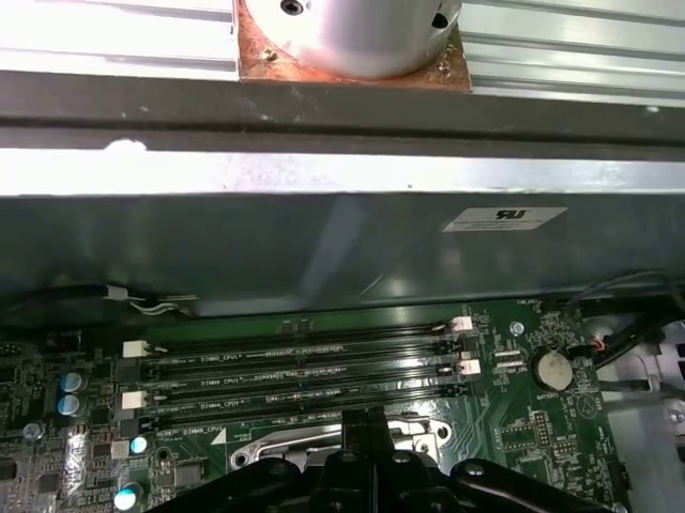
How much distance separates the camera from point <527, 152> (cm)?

about 7.3 cm

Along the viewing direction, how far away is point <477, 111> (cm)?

about 7.2 cm

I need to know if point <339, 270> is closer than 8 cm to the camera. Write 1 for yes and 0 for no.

0

